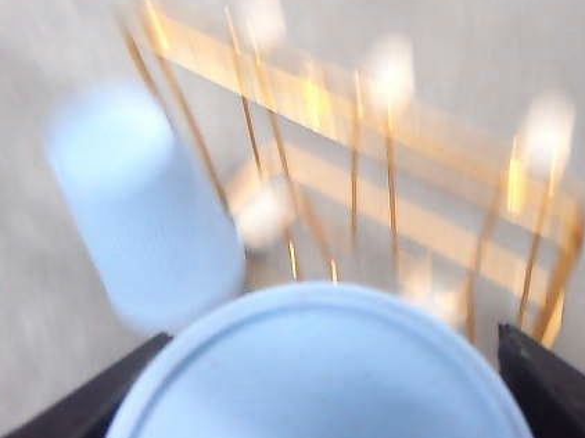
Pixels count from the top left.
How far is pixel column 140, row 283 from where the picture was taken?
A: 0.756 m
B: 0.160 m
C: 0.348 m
C
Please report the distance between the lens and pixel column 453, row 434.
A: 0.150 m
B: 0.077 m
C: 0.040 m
B
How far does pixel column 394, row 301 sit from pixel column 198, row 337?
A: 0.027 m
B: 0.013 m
A
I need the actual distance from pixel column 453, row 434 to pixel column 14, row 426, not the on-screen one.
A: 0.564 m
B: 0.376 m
B
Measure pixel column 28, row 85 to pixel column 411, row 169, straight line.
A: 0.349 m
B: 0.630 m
A
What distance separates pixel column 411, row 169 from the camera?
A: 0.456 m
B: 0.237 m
A
